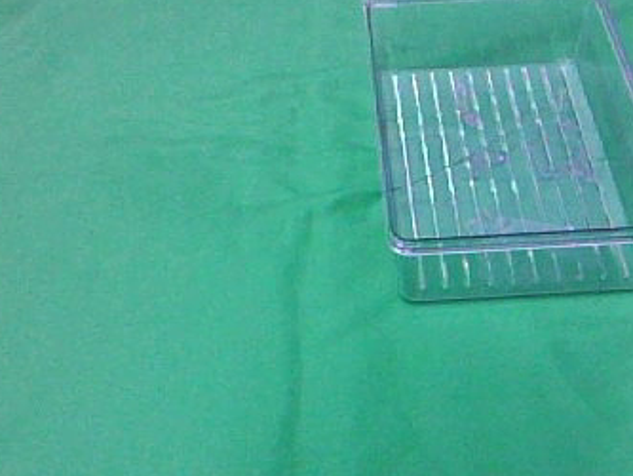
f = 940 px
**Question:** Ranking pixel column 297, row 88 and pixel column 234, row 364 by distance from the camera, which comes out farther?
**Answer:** pixel column 297, row 88

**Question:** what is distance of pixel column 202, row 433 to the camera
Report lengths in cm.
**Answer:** 40.8 cm

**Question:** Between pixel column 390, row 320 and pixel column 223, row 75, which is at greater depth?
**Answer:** pixel column 223, row 75

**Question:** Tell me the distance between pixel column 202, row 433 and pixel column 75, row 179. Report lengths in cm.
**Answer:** 17.8 cm

